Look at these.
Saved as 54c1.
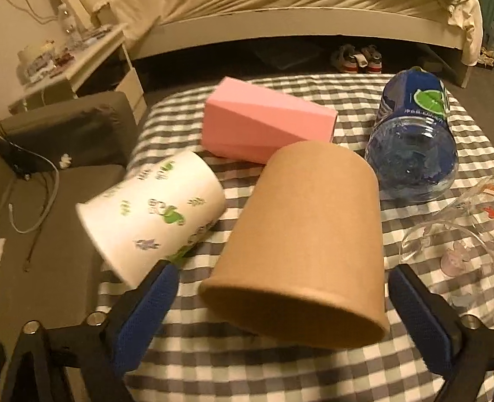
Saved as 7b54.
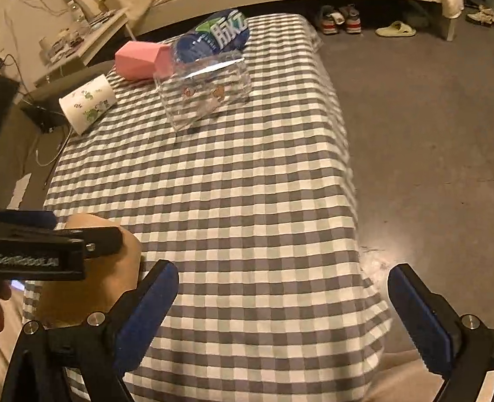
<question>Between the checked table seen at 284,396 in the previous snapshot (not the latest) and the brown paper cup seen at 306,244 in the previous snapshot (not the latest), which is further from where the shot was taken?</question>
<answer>the checked table</answer>
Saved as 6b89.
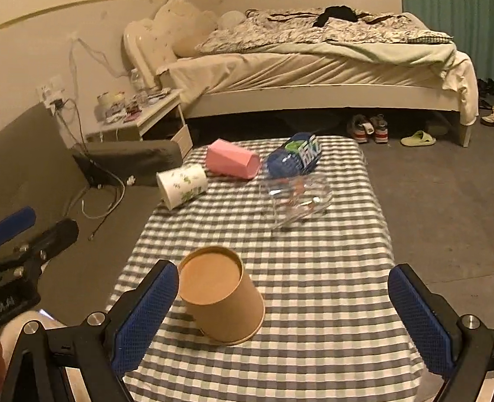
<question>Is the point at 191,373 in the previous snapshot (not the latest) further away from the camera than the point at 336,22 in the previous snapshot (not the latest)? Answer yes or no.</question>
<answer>no</answer>
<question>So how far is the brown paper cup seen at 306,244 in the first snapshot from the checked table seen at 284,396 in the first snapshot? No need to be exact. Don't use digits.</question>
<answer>ten centimetres</answer>
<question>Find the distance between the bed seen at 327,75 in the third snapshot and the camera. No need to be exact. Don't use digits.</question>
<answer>one hundred twenty-seven centimetres</answer>
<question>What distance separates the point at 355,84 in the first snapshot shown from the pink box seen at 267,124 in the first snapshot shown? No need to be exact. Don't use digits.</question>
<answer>eighteen centimetres</answer>
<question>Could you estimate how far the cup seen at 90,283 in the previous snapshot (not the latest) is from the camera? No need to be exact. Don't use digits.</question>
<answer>sixteen centimetres</answer>
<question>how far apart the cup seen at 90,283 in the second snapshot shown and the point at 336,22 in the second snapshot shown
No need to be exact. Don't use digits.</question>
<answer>one hundred fifty centimetres</answer>
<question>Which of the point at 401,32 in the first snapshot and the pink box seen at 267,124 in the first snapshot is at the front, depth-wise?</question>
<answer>the pink box seen at 267,124 in the first snapshot</answer>
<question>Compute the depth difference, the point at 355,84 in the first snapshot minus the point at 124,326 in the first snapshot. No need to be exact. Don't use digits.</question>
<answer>twenty-one centimetres</answer>
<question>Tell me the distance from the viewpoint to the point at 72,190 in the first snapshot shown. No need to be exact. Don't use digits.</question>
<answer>fifty-four centimetres</answer>
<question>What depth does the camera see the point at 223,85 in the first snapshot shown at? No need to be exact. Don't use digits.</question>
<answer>nineteen centimetres</answer>
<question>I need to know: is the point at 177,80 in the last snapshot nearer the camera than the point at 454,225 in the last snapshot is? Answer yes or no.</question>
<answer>no</answer>
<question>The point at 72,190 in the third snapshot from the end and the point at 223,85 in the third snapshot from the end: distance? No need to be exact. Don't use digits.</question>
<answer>fifty-three centimetres</answer>
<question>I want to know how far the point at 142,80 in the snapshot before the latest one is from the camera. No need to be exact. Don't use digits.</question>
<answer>thirty-nine centimetres</answer>
